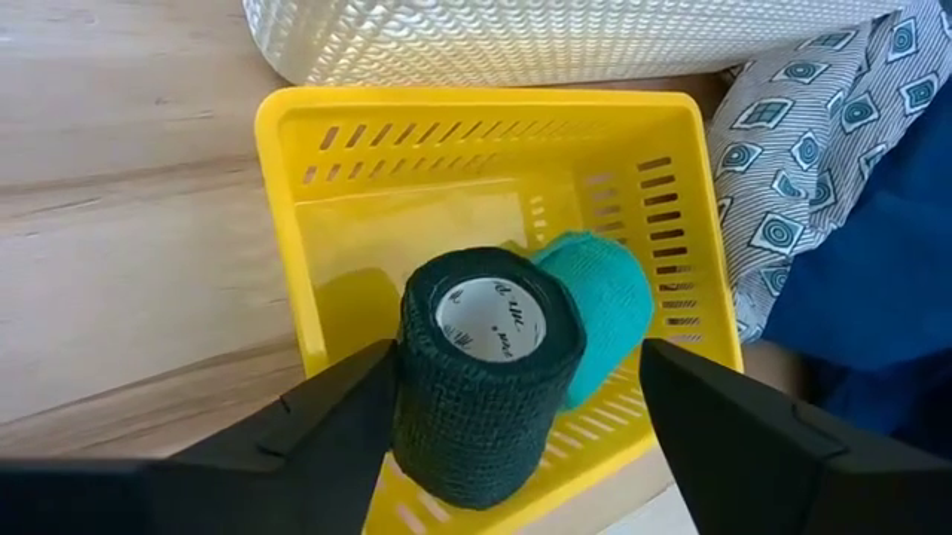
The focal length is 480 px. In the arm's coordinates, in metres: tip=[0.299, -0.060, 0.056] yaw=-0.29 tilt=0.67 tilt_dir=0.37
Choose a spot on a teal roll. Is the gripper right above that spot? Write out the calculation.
Teal roll: pixel (610, 297)
Going straight down, the gripper lands at: (524, 356)
Gap right in the picture: about 0.046 m
Gap up in the picture: about 0.013 m
Picture right, in the arm's axes = (cos(yaw), sin(yaw)) = (cos(-0.29), sin(-0.29)) = (0.958, -0.286)
Picture up, in the arm's axes = (-sin(yaw), cos(yaw)) = (0.286, 0.958)
Move = gap right * picture right + gap up * picture up = 0.046 * (0.958, -0.286) + 0.013 * (0.286, 0.958) = (0.048, -0.001) m
Target = tip + move = (0.299, -0.060) + (0.048, -0.001) = (0.347, -0.061) m
Length of the move = sqrt(0.048^2 + (-0.001)^2) = 0.048 m
Lined up (within 0.02 m)? 0.048 >= 0.02, so no
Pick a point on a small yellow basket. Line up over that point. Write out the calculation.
Small yellow basket: pixel (320, 223)
Going straight down, the gripper lands at: (524, 356)
Gap right in the picture: about -0.030 m
Gap up in the picture: about 0.036 m
Picture right, in the arm's axes = (cos(yaw), sin(yaw)) = (cos(-0.29), sin(-0.29)) = (0.958, -0.286)
Picture up, in the arm's axes = (-sin(yaw), cos(yaw)) = (0.286, 0.958)
Move = gap right * picture right + gap up * picture up = -0.030 * (0.958, -0.286) + 0.036 * (0.286, 0.958) = (-0.018, 0.043) m
Target = tip + move = (0.299, -0.060) + (-0.018, 0.043) = (0.281, -0.017) m
Length of the move = sqrt((-0.018)^2 + 0.043^2) = 0.047 m
Already lined up (within 0.02 m)? 0.047 >= 0.02, so no
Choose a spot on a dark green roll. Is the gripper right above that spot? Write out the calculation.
Dark green roll: pixel (424, 403)
Going straight down, the gripper lands at: (524, 356)
Gap right in the picture: about -0.023 m
Gap up in the picture: about -0.009 m
Picture right, in the arm's axes = (cos(yaw), sin(yaw)) = (cos(-0.29), sin(-0.29)) = (0.958, -0.286)
Picture up, in the arm's axes = (-sin(yaw), cos(yaw)) = (0.286, 0.958)
Move = gap right * picture right + gap up * picture up = -0.023 * (0.958, -0.286) + (-0.009) * (0.286, 0.958) = (-0.025, -0.002) m
Target = tip + move = (0.299, -0.060) + (-0.025, -0.002) = (0.274, -0.062) m
Length of the move = sqrt((-0.025)^2 + (-0.002)^2) = 0.025 m
Lined up (within 0.02 m)? 0.025 >= 0.02, so no
